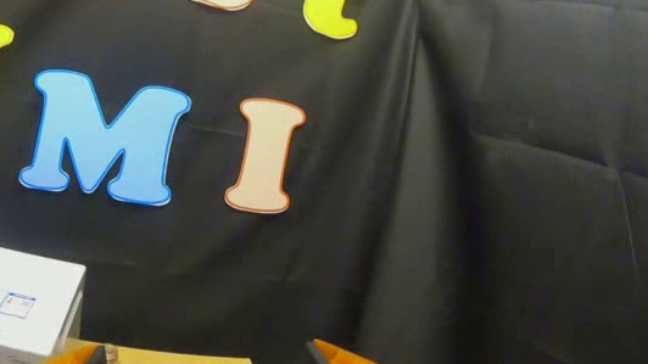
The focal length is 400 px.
> Tell me the distance from the viewpoint to point 126,275.
77.4 centimeters
> How far away from the viewer does point 447,214 sit?
90.9 centimeters
> Depth to point 18,248, please.
64.9 centimeters
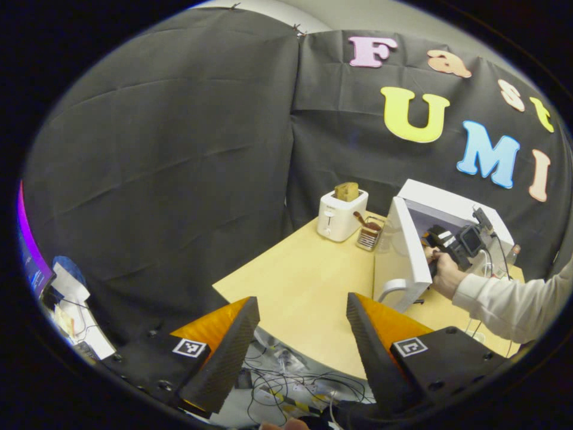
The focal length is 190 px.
> Tell me the distance from the viewpoint to point 203,236.
82.2 centimeters
> How far away from the viewer does point 271,91 sit?
80.7 centimeters
> Depth to point 426,264, please.
24.3 centimeters
